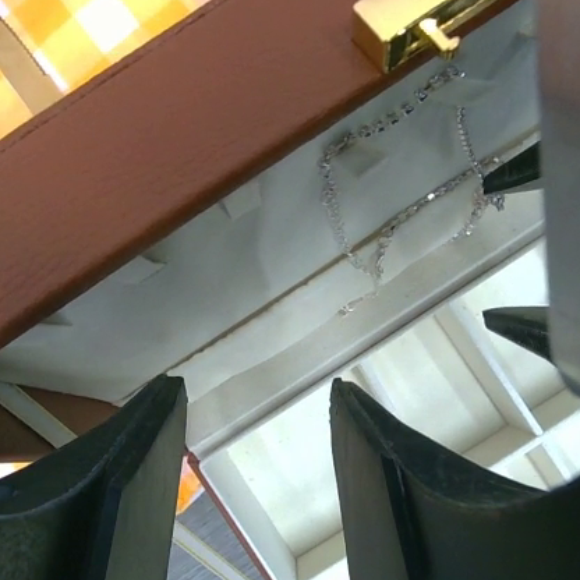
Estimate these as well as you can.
Give the depth of the gold clasp at (402, 20) relative to the camera. No need to be exact. Tell me briefly.
=> Approximately 7 cm.
How far laterally do the gripper fingers have to travel to be aligned with the gold clasp at (402, 20)? No need to be exact. Tell me briefly.
=> 2 cm to the right, more or less.
